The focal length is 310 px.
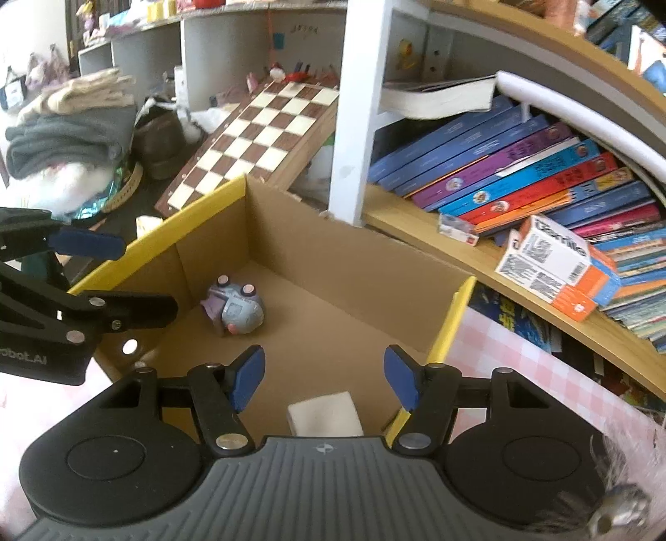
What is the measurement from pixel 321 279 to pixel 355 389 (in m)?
0.116

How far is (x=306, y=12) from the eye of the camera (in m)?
0.487

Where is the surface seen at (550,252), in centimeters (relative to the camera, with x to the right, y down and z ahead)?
(25.2, -2.7, 27.6)

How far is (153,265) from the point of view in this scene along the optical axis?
0.239 m

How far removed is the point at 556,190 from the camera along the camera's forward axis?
0.281 metres

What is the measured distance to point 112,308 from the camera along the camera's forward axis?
0.352 ft

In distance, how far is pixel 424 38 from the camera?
0.393 m

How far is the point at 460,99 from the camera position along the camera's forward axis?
0.258 m

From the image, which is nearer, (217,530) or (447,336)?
(217,530)

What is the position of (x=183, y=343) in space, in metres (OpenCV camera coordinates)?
(-0.140, 0.067, 0.286)

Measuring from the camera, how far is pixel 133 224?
0.364 metres

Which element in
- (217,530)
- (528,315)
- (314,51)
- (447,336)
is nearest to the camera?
(217,530)

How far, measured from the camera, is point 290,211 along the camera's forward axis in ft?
0.931

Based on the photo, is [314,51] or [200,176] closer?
[200,176]

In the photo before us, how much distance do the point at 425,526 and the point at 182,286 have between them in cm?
29.5

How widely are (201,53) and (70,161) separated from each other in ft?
1.148

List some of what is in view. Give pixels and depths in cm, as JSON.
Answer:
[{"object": "foam block", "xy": [324, 413], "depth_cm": 22.3}, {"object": "chessboard", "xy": [257, 137], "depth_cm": 37.0}, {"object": "toy", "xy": [235, 308], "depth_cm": 27.4}, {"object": "bookshelf", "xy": [479, 254], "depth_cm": 35.7}, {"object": "cardboard box", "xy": [350, 266], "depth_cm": 28.2}]

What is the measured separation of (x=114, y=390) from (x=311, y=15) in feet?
2.380
